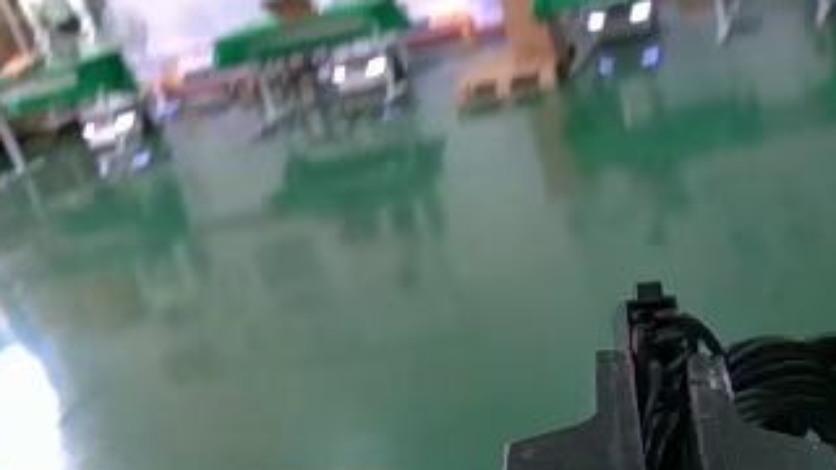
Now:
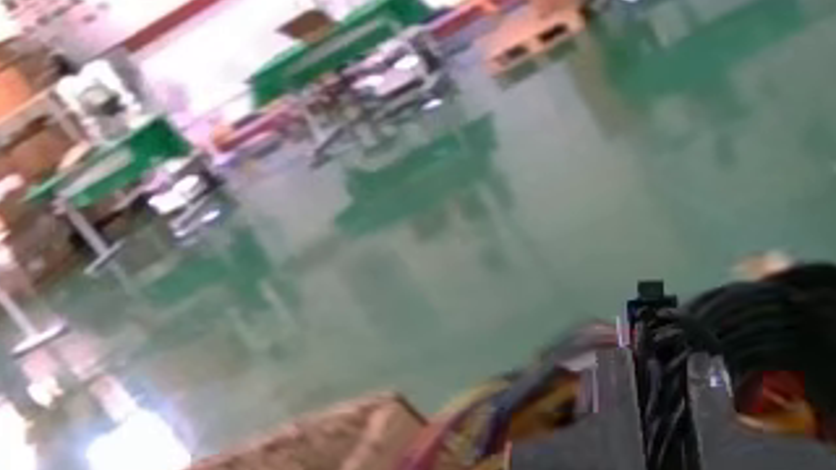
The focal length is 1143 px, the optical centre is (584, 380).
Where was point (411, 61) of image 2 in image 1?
[380, 67]
